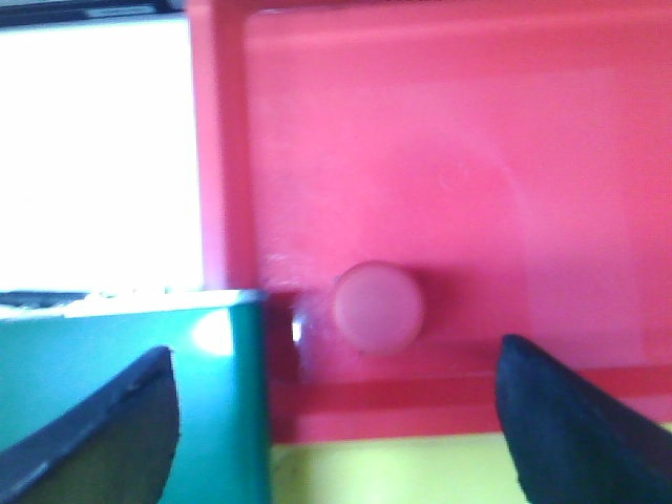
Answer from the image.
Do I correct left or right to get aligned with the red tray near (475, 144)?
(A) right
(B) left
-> (A) right
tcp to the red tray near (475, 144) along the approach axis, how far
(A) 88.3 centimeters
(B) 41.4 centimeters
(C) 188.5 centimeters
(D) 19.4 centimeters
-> (D) 19.4 centimeters
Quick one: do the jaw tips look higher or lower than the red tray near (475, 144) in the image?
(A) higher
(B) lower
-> (B) lower
